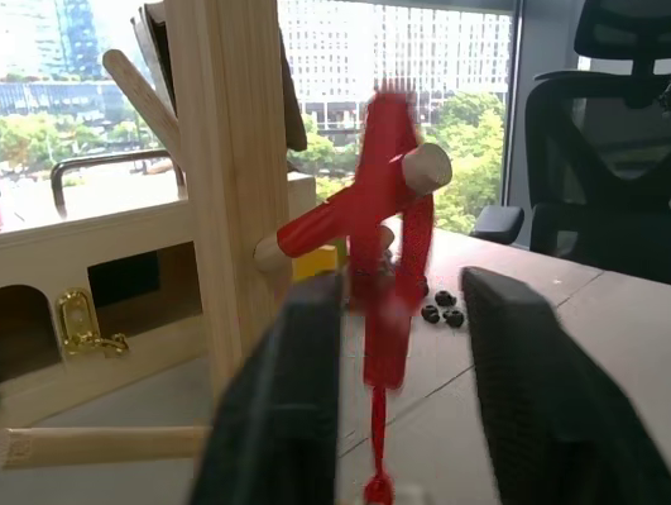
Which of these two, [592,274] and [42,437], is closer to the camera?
[42,437]

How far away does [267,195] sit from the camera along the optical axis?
138mm

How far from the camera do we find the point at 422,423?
12.87 inches

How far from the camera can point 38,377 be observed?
0.340 m

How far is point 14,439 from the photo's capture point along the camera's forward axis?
0.121m

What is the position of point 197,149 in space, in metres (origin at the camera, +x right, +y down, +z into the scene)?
(-0.036, -0.027, 0.133)

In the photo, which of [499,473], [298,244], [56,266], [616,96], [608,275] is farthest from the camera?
[616,96]

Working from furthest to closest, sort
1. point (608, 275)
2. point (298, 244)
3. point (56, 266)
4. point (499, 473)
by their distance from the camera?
1. point (608, 275)
2. point (56, 266)
3. point (298, 244)
4. point (499, 473)

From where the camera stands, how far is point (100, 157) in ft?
1.255

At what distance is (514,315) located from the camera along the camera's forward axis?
88 millimetres

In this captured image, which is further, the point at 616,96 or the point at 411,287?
the point at 616,96

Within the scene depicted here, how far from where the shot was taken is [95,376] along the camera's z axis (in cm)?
36.6

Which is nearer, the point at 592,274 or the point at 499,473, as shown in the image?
the point at 499,473

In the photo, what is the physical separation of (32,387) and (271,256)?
29.4cm

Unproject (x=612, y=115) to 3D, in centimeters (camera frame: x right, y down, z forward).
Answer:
(52.5, -26.0, 92.1)

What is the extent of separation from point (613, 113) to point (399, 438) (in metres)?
0.867

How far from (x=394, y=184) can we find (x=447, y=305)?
412 mm

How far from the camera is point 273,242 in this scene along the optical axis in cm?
12.8

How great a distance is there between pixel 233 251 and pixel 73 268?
0.244m

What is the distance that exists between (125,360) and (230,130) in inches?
11.94

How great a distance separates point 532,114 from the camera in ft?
3.192

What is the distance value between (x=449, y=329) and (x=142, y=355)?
260mm

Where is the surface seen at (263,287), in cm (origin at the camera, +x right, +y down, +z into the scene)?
(-2.0, 1.0, 14.3)
